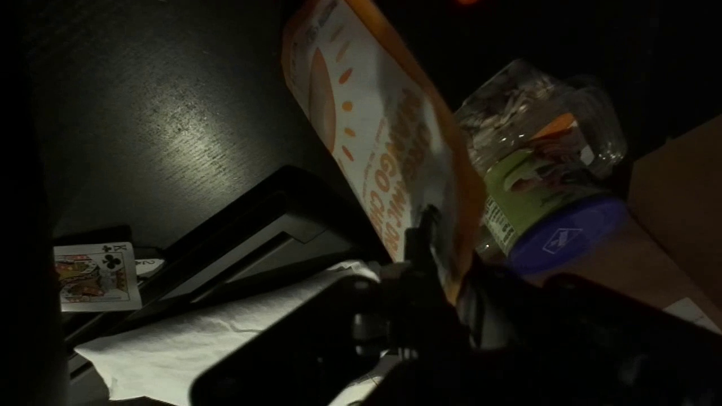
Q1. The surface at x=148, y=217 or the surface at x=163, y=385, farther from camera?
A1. surface at x=163, y=385

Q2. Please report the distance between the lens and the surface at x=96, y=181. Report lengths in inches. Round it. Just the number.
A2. 12

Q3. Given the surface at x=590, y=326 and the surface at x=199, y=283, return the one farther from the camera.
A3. surface at x=199, y=283

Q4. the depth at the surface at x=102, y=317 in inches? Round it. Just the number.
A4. 15

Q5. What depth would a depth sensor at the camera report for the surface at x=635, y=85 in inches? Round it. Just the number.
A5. 16

